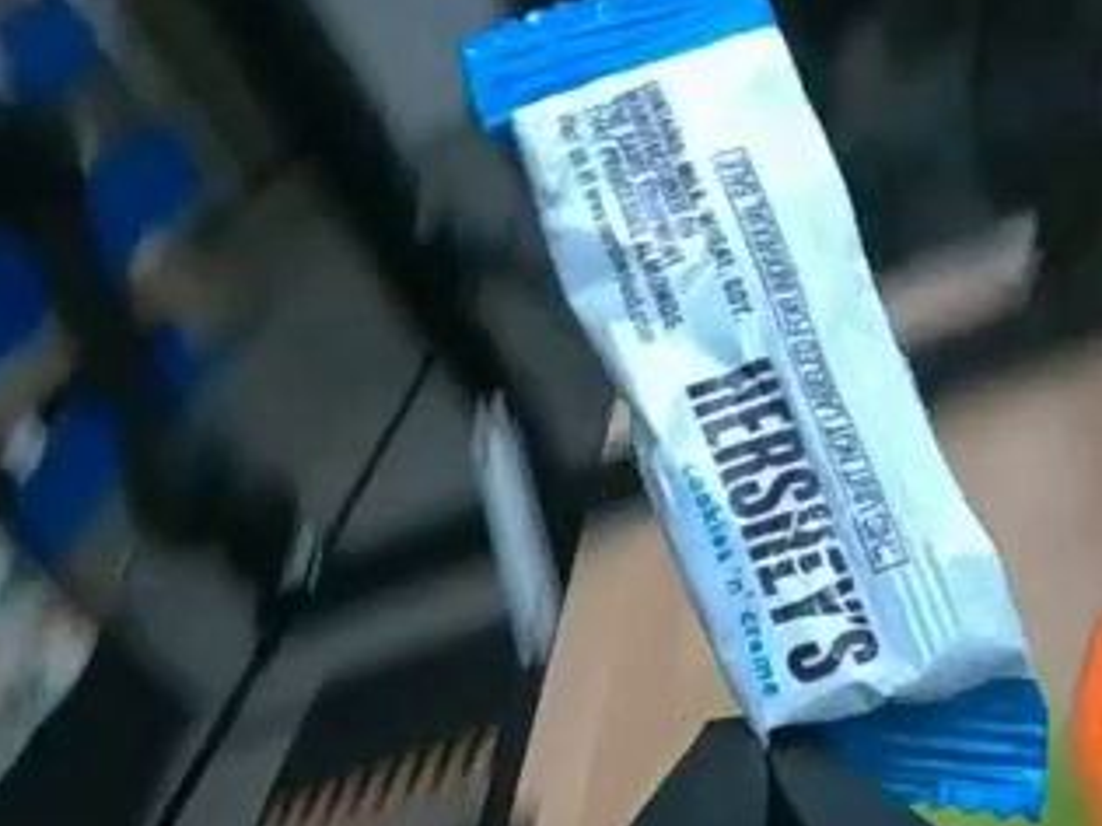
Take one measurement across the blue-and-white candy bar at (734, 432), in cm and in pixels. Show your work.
Real size ≈ 2.9 cm
Edges: (640, 473), (903, 360)
Size in the image = √((903 − 640)² + (473 − 360)²) = 286 px
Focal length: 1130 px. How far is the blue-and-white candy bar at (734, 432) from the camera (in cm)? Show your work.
Distance = focal length × real size / size in the image = 1130 × 2.9 / 286 = 11.5 cm
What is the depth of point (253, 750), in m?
2.463
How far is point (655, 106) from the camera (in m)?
0.116
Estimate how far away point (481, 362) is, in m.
0.705
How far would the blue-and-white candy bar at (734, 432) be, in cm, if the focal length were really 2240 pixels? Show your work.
Distance = focal length × real size / size in the image = 2240 × 2.9 / 286 = 22.7 cm
